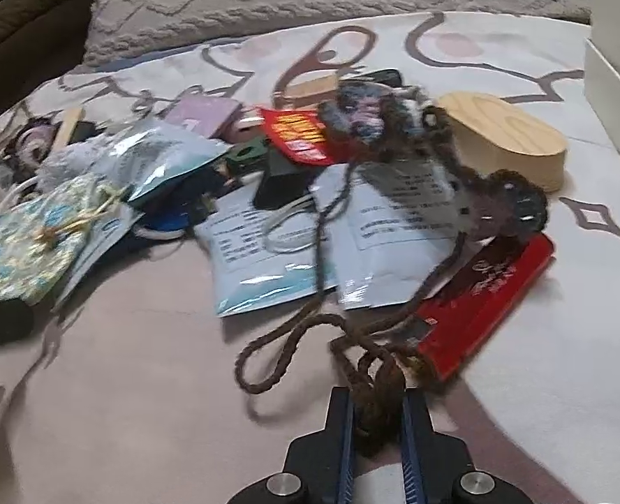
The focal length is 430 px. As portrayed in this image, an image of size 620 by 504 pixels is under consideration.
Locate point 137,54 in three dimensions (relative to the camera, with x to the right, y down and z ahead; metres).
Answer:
(-0.324, -0.360, 0.688)

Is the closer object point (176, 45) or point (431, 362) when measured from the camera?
point (431, 362)

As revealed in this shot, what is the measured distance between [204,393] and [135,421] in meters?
0.029

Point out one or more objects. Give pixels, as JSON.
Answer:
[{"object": "brown braided cord", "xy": [373, 405]}]

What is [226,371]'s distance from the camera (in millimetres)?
149

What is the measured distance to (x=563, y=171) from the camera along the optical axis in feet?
0.610

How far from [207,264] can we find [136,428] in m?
0.086

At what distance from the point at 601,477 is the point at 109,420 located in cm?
16.6

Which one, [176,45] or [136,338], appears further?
[176,45]

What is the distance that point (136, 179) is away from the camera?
244 millimetres

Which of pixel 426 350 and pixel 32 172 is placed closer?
pixel 426 350

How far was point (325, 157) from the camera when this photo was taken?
21.4cm

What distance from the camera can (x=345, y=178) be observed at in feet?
0.649

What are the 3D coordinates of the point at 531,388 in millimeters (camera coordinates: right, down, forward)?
(68, 42, 117)

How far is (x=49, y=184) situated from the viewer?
26.6 cm

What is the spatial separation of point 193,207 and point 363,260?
0.103 meters

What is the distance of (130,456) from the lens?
128 millimetres

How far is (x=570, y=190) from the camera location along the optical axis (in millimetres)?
189
